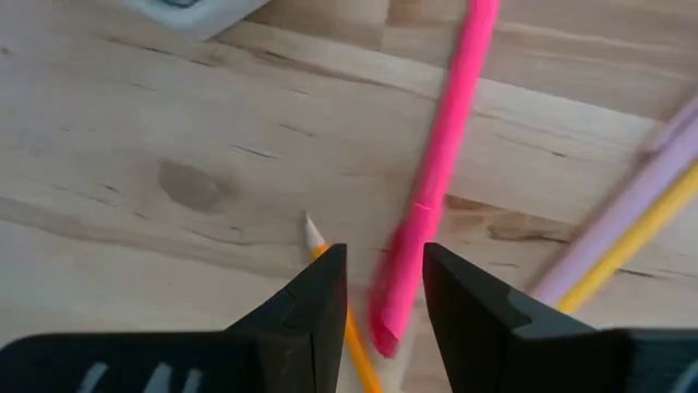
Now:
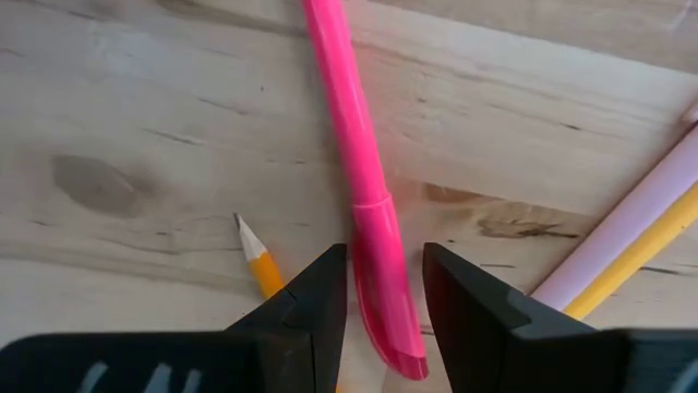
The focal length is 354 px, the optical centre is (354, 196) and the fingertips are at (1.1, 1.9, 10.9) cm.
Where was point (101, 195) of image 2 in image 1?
[192, 195]
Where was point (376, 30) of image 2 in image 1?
[417, 80]
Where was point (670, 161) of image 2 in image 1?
[634, 181]
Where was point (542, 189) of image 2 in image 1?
[538, 201]
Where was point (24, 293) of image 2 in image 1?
[118, 273]
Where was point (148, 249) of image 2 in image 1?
[223, 240]
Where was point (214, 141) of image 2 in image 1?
[287, 156]
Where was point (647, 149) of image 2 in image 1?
[616, 172]
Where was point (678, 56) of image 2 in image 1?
[637, 105]
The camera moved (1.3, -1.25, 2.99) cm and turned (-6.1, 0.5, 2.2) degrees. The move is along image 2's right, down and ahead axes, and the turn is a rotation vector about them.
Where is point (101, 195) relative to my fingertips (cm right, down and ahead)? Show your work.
In image 1: (192, 195)
Lens distortion: small
Without the rotation = (192, 195) rotated by (6.1, -0.5, -2.2) degrees = (187, 163)
Shift in x = 187 − 101 = 86 px
Pixels from centre = 187 − 354 = -167 px
Depth = (focal length × move right − pixels from centre × move ahead) / shift = (354 × 1.3 − (-167) × 2.99) / 86 = (460.2 − (-499.33)) / 86 = 959.53 / 86 = 11.2 cm
Right of the camera = (x − centre x) × depth / focal length = (101 − 354) × 11.2 / 354 = -8.0 cm
Down from the camera = (y − centre y) × depth / focal length = (195 − 196) × 11.2 / 354 = 0.0 cm
Offset = (right, down, depth) − fingertips = (-8.0, 0.0, 11.2) − (1.1, 1.9, 10.9) = (-9.1, -1.9, 0.3) cm
Between the fingers? no
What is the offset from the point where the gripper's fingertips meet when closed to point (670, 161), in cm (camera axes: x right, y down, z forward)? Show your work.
In image 1: (634, 181)
Lens distortion: small
Without the rotation = (634, 181) rotated by (6.1, -0.5, -2.2) degrees = (631, 132)
Shift in x = 631 − 670 = -39 px
Pixels from centre = 631 − 354 = 277 px
Depth = (focal length × move right − pixels from centre × move ahead) / shift = (354 × 1.3 − 277 × 2.99) / (-39) = (460.2 − 828.23) / (-39) = -368.03 / (-39) = 9.4 cm
Right of the camera = (x − centre x) × depth / focal length = (670 − 354) × 9.4 / 354 = 8.4 cm
Down from the camera = (y − centre y) × depth / focal length = (161 − 196) × 9.4 / 354 = -0.9 cm
Offset = (right, down, depth) − fingertips = (8.4, -0.9, 9.4) − (1.1, 1.9, 10.9) = (7.3, -2.8, -1.5) cm
Between the fingers? no
